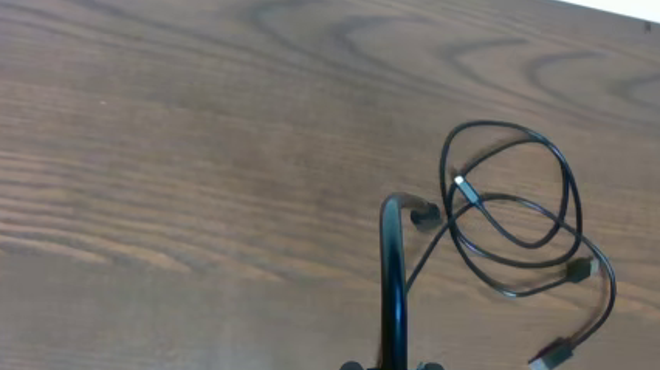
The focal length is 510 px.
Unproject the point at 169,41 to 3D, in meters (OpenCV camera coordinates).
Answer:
(-0.143, -0.130, 0.488)

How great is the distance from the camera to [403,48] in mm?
510

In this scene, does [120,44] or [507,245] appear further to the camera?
[120,44]

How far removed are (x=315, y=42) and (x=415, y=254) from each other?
0.23 meters

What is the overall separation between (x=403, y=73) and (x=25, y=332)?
1.252ft

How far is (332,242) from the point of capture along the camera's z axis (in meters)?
0.43

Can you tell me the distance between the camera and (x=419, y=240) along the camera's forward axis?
17.28 inches

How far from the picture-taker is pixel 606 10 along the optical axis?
0.56 meters

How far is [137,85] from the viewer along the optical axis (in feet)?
1.54

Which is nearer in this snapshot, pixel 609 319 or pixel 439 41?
pixel 609 319

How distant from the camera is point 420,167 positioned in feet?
1.52

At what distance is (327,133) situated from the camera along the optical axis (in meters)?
0.47

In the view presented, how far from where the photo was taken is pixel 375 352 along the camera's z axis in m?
0.40

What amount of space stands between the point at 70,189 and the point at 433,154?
308 millimetres

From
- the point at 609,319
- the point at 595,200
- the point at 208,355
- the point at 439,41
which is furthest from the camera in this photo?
the point at 439,41

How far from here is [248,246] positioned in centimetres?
42.5

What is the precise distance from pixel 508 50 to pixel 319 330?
1.140ft

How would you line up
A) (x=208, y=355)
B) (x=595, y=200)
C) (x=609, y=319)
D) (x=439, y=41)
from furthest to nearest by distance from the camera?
(x=439, y=41)
(x=595, y=200)
(x=609, y=319)
(x=208, y=355)

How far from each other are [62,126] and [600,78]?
52.3 centimetres

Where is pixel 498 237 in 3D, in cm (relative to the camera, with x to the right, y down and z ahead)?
(15.5, 4.8, 44.7)

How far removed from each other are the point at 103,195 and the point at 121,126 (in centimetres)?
6.3

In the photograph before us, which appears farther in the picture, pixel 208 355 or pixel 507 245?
pixel 507 245

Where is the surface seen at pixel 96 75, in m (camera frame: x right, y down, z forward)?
(-0.199, -0.094, 0.469)
